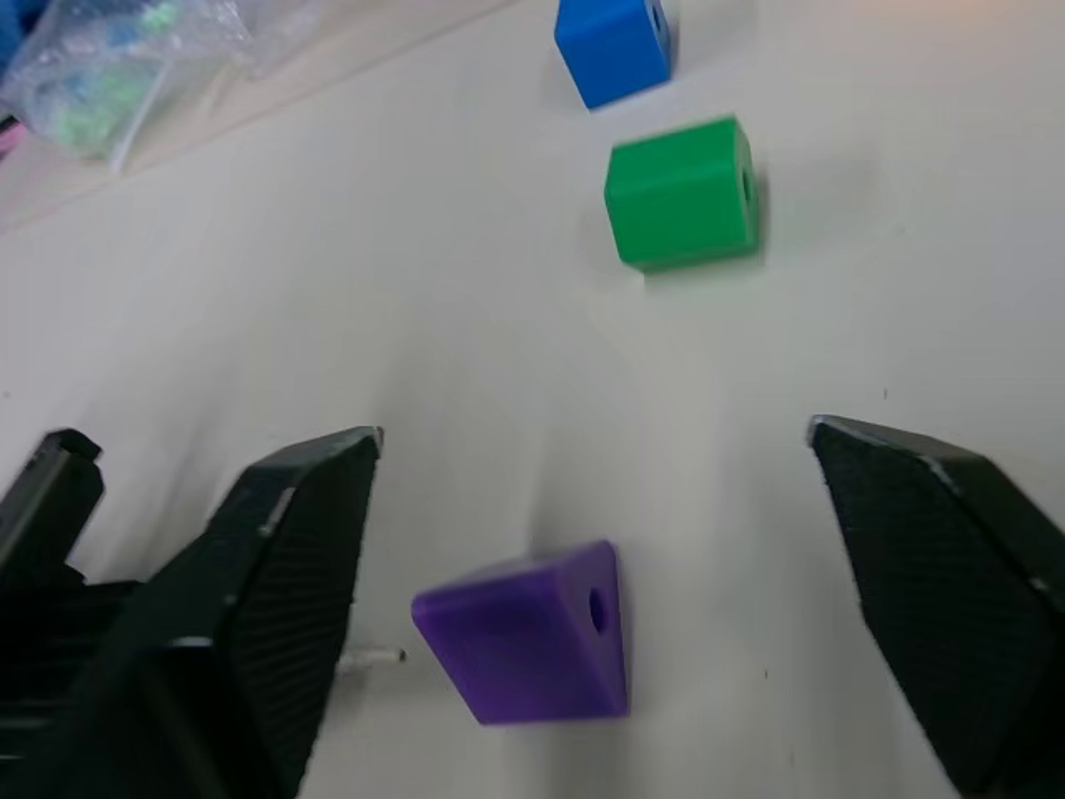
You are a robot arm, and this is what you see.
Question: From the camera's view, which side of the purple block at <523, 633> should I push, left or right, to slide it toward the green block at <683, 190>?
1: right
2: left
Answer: 2

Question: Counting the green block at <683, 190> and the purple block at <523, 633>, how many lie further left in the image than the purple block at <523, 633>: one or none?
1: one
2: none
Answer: 2

